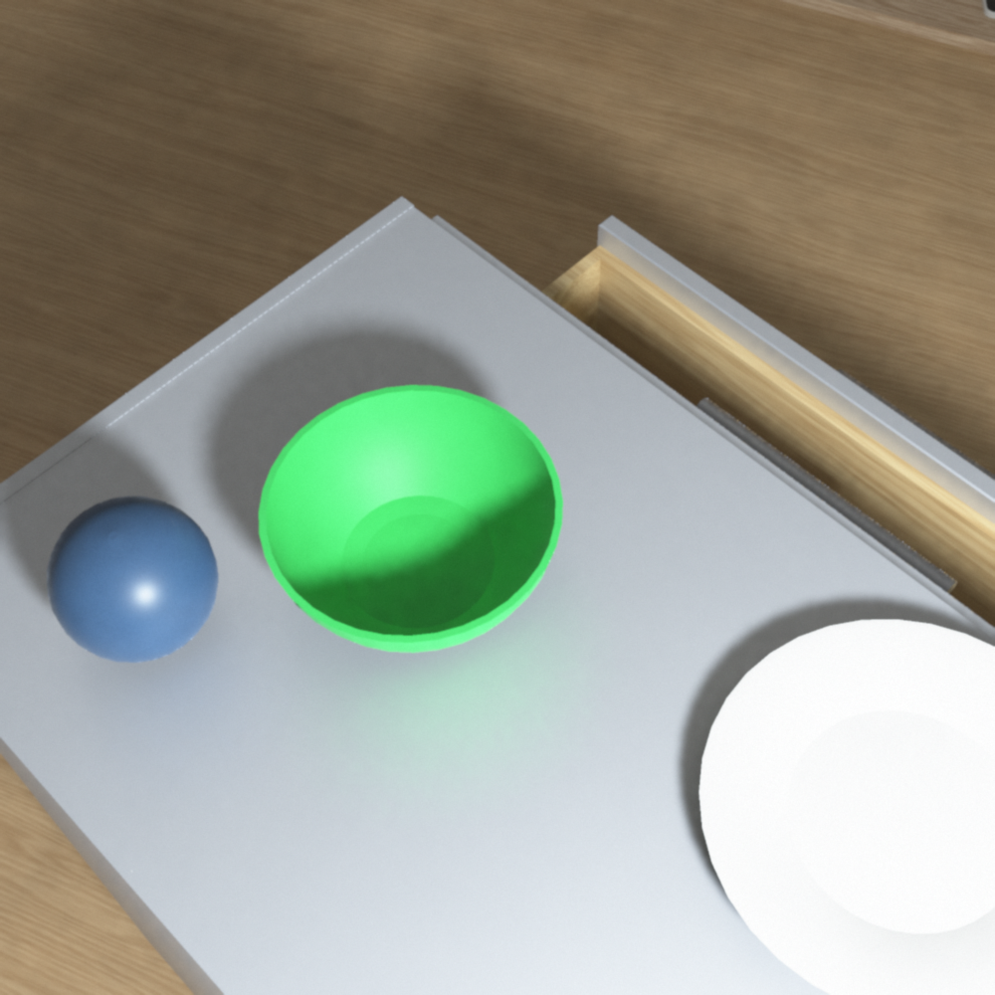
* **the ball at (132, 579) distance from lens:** 56 centimetres
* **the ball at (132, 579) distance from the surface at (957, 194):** 115 centimetres
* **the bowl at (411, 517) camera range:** 64 centimetres
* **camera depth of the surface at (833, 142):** 152 centimetres
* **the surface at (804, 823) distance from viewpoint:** 56 centimetres
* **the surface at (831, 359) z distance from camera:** 136 centimetres
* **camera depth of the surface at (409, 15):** 164 centimetres
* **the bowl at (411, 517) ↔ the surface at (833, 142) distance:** 104 centimetres
